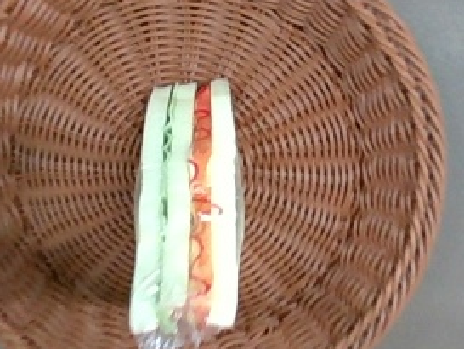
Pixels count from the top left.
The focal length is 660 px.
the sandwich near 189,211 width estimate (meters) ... 0.054
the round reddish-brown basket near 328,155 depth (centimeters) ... 40.6
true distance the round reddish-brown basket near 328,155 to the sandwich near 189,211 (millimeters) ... 116
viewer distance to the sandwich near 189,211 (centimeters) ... 33.1
